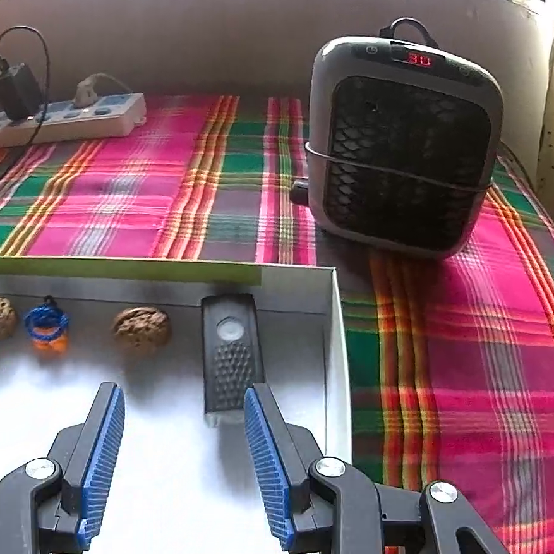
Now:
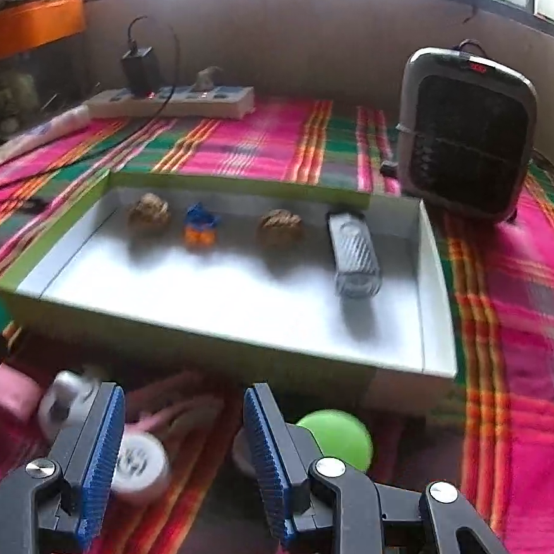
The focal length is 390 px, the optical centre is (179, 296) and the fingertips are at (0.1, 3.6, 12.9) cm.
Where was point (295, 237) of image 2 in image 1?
[158, 341]
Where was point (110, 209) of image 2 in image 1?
out of view
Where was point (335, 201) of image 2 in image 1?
[214, 278]
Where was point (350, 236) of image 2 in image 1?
[229, 340]
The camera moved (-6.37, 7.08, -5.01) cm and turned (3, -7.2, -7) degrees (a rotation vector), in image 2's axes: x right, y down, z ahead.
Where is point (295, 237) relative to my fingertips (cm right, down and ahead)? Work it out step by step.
In image 1: (158, 341)
Lens distortion: small
Without the rotation = (158, 341) rotated by (-3, 7.2, 7) degrees = (200, 362)
Disparity in y = 362 - 237 = 125 px
Pixels from centre = 362 - 296 = 66 px
Depth = (focal length * move down - pixels from centre * move ahead) / disparity = (390 * 7.08 - 66 * (-5.01)) / 125 = (2761.2 - (-330.66)) / 125 = 3091.86 / 125 = 24.7 cm
Right of the camera ≈ 7.6 cm
Down from the camera ≈ -3.9 cm
Offset = (right, down, depth) - fingertips = (7.6, -3.9, 24.7) - (0.1, 3.6, 12.9) = (7.5, -7.5, 11.8) cm
Would the fingertips close on that exact spot? no
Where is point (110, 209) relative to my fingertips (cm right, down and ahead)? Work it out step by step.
In image 1: out of view, so can't triangulate
Depth ≈ 30.9 cm
Right of the camera ≈ -5.7 cm
Down from the camera ≈ -7.1 cm
Offset = (right, down, depth) - fingertips = (-5.7, -7.1, 30.9) - (0.1, 3.6, 12.9) = (-5.8, -10.7, 18.0) cm
Would the fingertips close on that exact spot? no
